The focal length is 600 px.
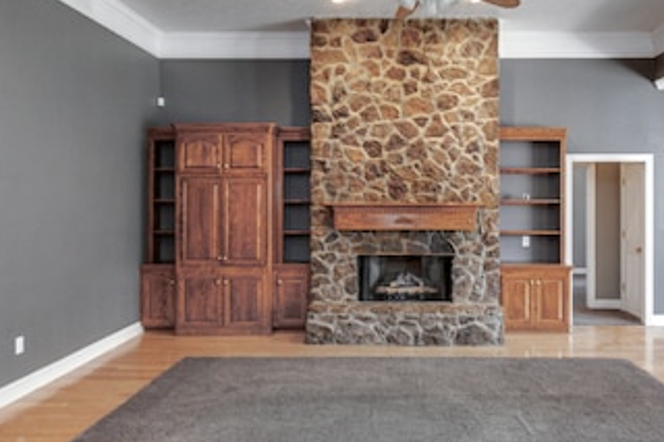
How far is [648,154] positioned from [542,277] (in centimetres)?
204

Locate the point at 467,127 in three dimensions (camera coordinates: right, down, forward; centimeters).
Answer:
(155, -105, 662)

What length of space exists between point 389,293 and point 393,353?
96 centimetres

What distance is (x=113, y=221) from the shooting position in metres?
6.50

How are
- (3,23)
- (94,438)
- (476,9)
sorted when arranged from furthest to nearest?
(476,9), (3,23), (94,438)

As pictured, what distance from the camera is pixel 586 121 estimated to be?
7.09 meters

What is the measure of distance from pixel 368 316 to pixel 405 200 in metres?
1.34

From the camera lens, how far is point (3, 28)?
467 cm

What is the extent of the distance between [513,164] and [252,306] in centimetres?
353

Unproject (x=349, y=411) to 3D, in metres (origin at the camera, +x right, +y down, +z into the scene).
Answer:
(0.14, 1.36, 4.34)

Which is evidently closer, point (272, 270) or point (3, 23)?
point (3, 23)

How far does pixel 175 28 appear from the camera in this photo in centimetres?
725

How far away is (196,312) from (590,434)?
452 centimetres

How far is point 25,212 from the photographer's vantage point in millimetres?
4976

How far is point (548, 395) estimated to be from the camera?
180 inches

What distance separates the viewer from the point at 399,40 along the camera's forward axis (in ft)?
21.8

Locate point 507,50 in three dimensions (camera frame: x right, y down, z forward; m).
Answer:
(2.15, -2.07, 7.11)

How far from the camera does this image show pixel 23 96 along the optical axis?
4931mm

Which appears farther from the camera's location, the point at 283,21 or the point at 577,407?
the point at 283,21

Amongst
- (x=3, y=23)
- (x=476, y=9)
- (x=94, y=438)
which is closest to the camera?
(x=94, y=438)

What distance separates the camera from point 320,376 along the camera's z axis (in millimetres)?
5236

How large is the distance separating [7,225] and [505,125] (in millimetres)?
5311
